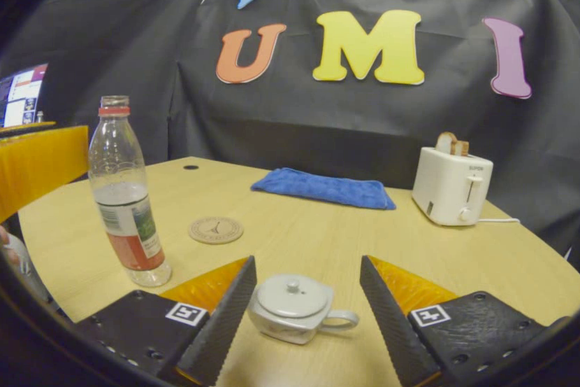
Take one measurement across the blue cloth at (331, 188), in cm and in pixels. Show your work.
Physical size ≈ 33.8 cm
Edge pixels: (263, 178), (389, 197)
Size in the image = √((389 - 263)² + (197 - 178)²) = 127 px
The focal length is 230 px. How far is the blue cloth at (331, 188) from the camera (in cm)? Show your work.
Depth = focal length · physical size / size in the image = 230 · 33.8 / 127 = 61.2 cm
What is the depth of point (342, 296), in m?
0.22
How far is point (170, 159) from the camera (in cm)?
113.3
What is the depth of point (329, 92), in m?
0.72
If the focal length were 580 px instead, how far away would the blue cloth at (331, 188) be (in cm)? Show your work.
Depth = focal length · physical size / size in the image = 580 · 33.8 / 127 = 154.4 cm
